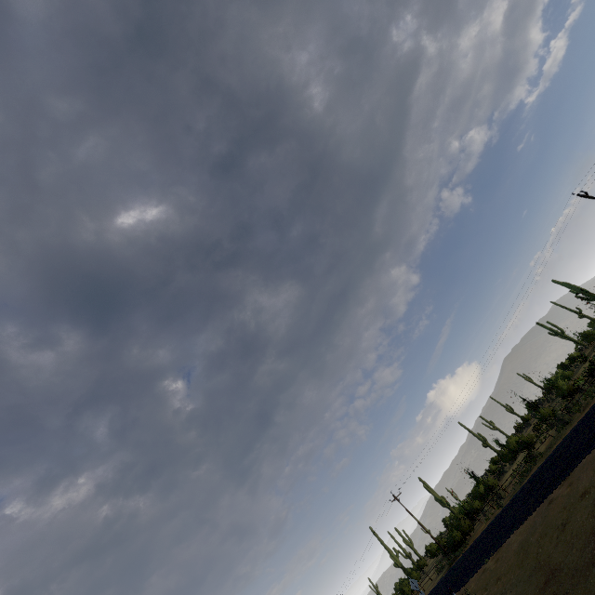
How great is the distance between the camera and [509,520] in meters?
21.3

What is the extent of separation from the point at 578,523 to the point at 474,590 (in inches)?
421

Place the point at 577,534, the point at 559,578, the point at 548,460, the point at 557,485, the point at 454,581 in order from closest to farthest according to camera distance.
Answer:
the point at 559,578
the point at 577,534
the point at 557,485
the point at 548,460
the point at 454,581

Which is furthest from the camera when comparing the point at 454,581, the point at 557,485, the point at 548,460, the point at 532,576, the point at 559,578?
the point at 454,581

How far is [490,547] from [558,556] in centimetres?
1255

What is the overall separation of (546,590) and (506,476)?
117 ft

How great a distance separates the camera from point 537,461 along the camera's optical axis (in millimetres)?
25984

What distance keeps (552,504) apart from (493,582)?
5.39 metres

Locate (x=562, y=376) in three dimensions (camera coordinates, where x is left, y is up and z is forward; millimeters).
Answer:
(-37806, -11190, 42375)

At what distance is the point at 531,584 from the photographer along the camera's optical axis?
12086 mm

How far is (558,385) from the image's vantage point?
1484 inches

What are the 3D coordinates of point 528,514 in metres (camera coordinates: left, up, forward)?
(-13.77, -12.94, 17.73)

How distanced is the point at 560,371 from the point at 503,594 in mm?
50942

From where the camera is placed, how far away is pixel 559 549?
38.7ft

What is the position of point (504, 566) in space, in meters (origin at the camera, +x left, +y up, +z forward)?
(-11.12, -14.48, 16.00)

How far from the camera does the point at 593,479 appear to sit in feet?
42.6

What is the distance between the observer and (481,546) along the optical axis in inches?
944

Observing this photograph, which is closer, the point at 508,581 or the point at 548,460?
the point at 508,581

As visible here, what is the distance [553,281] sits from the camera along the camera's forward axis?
4547cm

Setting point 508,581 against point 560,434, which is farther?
point 560,434

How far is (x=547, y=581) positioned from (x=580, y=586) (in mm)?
2771

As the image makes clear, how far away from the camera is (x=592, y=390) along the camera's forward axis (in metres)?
22.7

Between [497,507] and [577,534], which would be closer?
[577,534]
